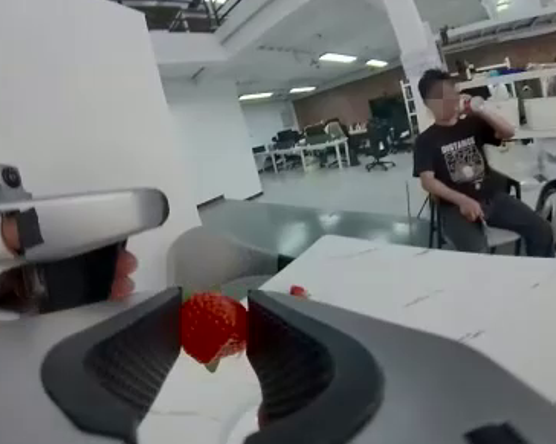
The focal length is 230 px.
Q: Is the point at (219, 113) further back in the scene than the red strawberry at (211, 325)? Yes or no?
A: Yes.
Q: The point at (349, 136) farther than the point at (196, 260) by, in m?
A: 4.37
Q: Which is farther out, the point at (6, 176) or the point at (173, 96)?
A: point at (173, 96)
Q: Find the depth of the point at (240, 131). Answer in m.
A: 4.37
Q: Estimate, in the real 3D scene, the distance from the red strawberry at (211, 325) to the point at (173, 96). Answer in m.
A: 4.29
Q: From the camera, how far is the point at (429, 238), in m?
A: 1.39
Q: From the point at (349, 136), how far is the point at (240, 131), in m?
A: 2.58
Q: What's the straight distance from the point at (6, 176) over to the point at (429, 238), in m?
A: 1.72
